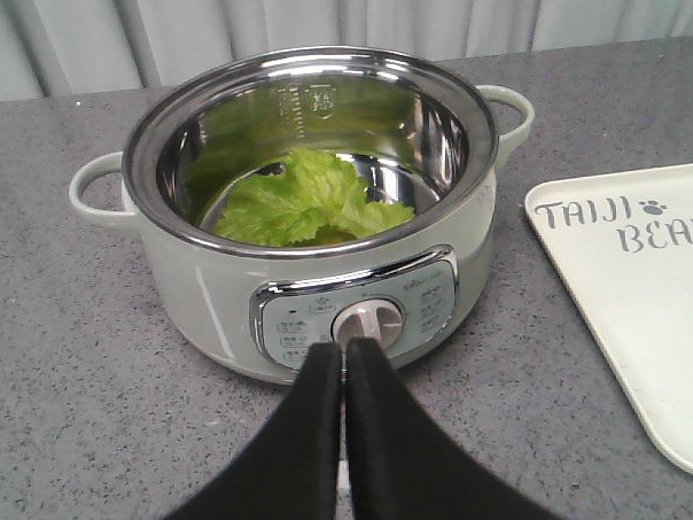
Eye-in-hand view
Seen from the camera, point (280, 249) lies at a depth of 28 cm.
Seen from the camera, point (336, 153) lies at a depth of 48 cm.
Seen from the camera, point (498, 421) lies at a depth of 36 cm.
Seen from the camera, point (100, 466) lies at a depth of 35 cm.
